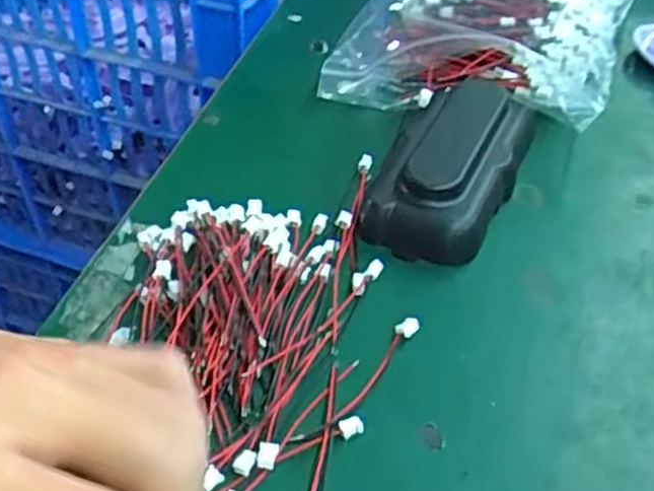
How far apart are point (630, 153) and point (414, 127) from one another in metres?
0.102

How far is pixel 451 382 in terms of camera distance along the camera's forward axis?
0.262 m

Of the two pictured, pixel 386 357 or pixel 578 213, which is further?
pixel 578 213

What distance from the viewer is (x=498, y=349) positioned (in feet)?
0.893

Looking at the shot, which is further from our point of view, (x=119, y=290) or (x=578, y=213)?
(x=578, y=213)

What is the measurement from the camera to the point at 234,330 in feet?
0.881

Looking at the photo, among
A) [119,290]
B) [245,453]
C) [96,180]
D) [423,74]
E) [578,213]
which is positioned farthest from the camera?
[96,180]

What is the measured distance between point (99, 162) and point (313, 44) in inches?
11.40

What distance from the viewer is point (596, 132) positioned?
1.171ft

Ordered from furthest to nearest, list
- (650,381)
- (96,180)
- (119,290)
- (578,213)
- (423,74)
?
(96,180), (423,74), (578,213), (119,290), (650,381)

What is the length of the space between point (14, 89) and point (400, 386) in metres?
0.477

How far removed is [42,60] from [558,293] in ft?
1.470

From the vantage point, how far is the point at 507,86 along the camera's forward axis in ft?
1.139

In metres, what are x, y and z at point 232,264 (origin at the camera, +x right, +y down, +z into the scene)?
(-0.036, 0.007, 0.286)

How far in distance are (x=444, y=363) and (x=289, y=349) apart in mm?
55

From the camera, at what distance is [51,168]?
2.173 ft

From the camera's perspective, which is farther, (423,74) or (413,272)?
(423,74)

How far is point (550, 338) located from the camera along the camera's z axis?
277mm

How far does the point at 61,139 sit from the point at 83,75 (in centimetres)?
8.4

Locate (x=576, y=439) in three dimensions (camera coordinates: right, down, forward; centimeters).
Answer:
(8.2, 6.4, 25.0)

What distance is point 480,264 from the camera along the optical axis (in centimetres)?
30.4

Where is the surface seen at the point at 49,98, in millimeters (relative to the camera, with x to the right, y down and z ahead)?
(-223, -118, 602)

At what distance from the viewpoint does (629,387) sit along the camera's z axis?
10.34 inches
